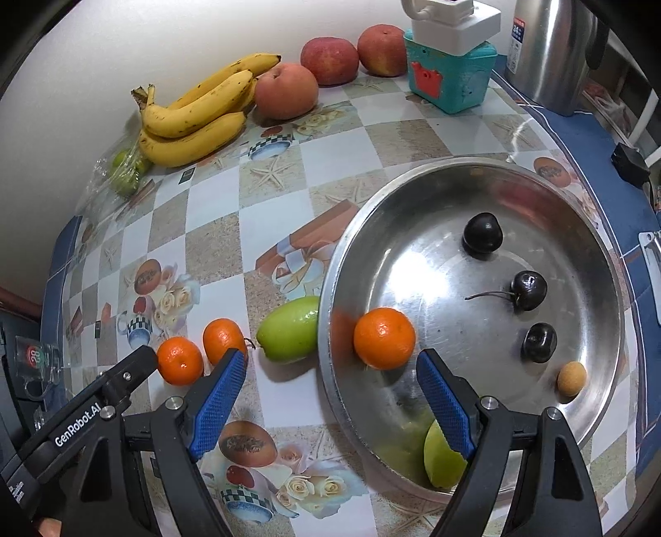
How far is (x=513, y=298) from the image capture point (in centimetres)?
14.8

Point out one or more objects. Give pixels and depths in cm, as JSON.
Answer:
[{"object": "round polished steel pan", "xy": [475, 186], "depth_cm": 15.7}]

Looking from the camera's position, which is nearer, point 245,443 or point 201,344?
point 245,443

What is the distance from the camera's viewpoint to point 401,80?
23.4cm

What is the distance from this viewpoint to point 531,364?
0.431 feet

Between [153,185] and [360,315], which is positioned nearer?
[360,315]

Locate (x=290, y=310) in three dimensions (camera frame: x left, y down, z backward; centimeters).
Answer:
(2.3, 1.6, -14.9)

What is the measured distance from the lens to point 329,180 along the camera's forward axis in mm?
204

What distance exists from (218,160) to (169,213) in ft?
0.273

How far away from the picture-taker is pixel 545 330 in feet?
0.386

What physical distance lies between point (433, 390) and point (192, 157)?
330 mm

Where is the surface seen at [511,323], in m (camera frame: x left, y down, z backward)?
(-0.128, 0.028, -0.143)

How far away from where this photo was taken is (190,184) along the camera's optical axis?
24.6 centimetres

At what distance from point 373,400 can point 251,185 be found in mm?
209

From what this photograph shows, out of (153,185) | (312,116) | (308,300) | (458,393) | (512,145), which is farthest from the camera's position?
(153,185)

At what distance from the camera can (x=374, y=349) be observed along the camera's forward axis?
0.135 metres

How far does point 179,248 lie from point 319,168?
15.8cm

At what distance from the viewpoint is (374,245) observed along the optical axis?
16.1cm
